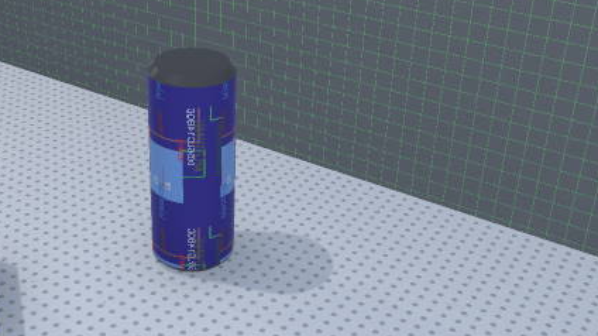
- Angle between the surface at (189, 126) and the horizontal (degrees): 90 degrees
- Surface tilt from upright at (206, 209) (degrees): 0 degrees
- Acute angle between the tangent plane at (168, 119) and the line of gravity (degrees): 0 degrees
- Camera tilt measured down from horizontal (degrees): 29 degrees
